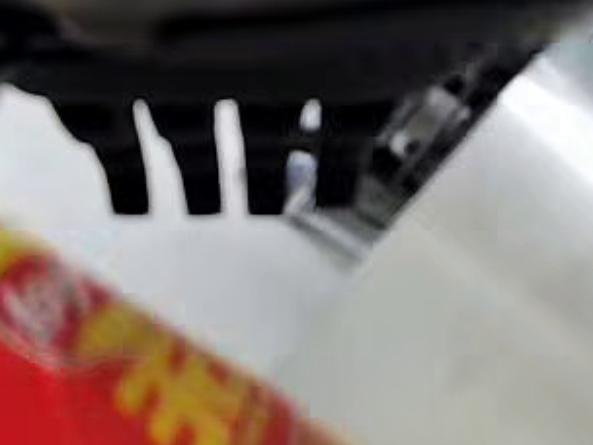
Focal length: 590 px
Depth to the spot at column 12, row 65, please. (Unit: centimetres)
7.4 cm
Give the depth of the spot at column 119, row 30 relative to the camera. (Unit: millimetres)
61 mm
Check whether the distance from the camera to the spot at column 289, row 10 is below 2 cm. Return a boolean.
false
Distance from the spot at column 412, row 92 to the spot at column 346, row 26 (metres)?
0.020 m
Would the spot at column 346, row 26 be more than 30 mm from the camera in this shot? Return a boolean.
true
